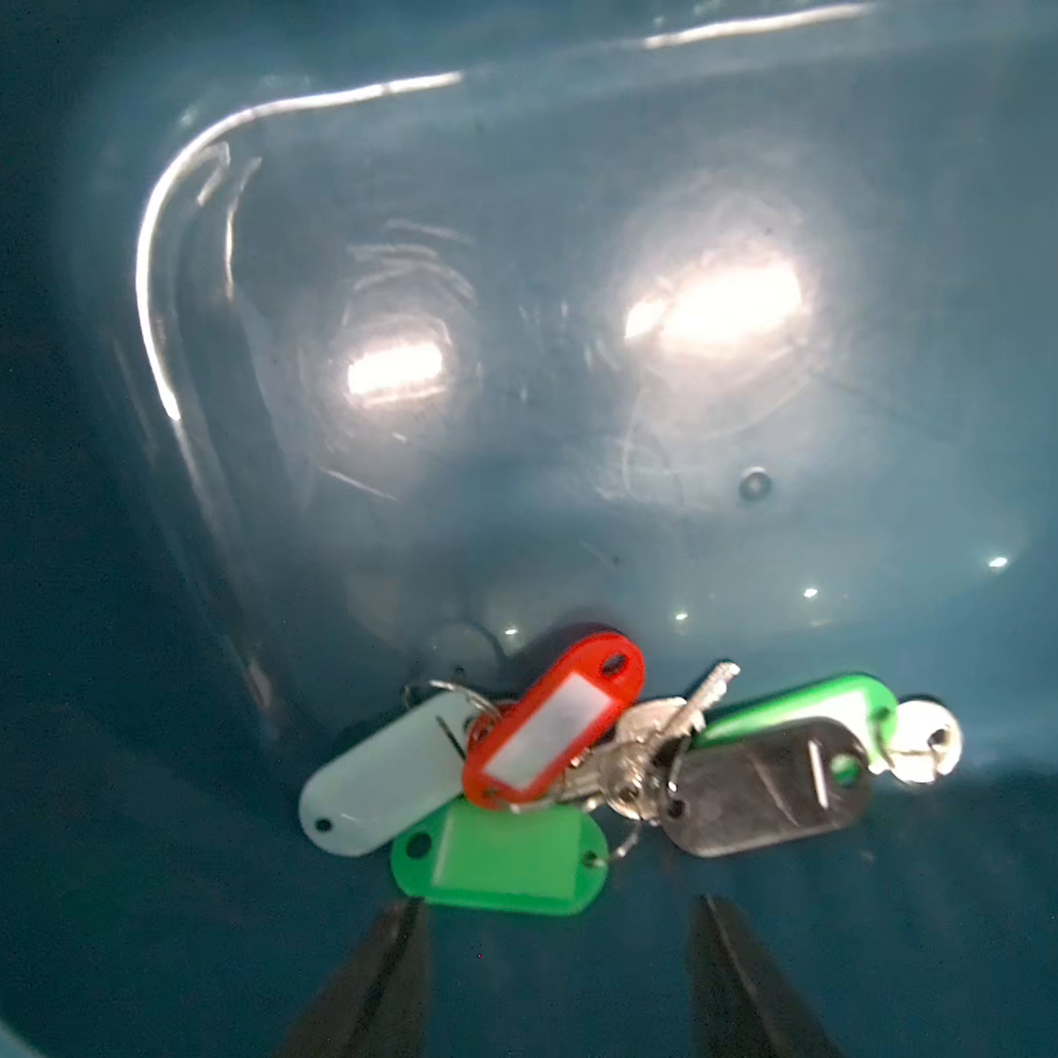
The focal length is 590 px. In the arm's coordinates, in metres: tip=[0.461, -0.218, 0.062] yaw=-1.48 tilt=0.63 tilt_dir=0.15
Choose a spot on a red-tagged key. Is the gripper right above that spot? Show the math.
Red-tagged key: pixel (587, 689)
Going straight down, the gripper lands at: (568, 817)
Error right in the image ≈ 0.005 m
Error up in the image ≈ 0.028 m
Image right, in the arm's axes = (cos(yaw), sin(yaw)) = (cos(-1.48), sin(-1.48)) = (0.091, -0.996)
Image up, in the arm's axes = (-sin(yaw), cos(yaw)) = (0.996, 0.091)
Move = error right × image right + error up × image up = 0.005 × (0.091, -0.996) + 0.028 × (0.996, 0.091) = (0.028, -0.002) m
New position = tip + move = (0.461, -0.218) + (0.028, -0.002) = (0.489, -0.220) m
Length of the move = √(0.028² + (-0.002)²) = 0.028 m
Lined up (within 0.02 m)? 0.028 ≥ 0.02, so no
